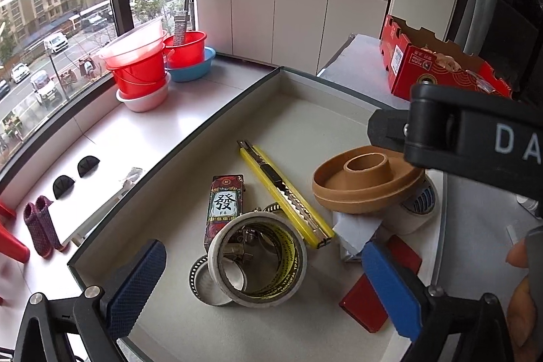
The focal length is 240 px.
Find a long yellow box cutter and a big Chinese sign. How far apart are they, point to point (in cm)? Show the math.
Long yellow box cutter: pixel (283, 194), depth ≈ 15.7 cm
Big Chinese sign: pixel (224, 206), depth ≈ 15.2 cm
Offset across the image ≈ 4.0 cm
Depth offset = 15.7 - 15.2 = 0.5 cm
Straight-line distance = sqrt(offset across the image^2 + depth offset^2) = sqrt(4.0^2 + 0.5^2) = 4.0 cm
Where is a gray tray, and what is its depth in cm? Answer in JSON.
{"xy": [299, 112], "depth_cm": 24.8}
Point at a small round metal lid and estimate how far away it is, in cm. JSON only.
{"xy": [205, 283], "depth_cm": 12.6}
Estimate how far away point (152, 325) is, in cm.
11.5
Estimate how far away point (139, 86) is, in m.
0.996
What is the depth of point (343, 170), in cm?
15.1
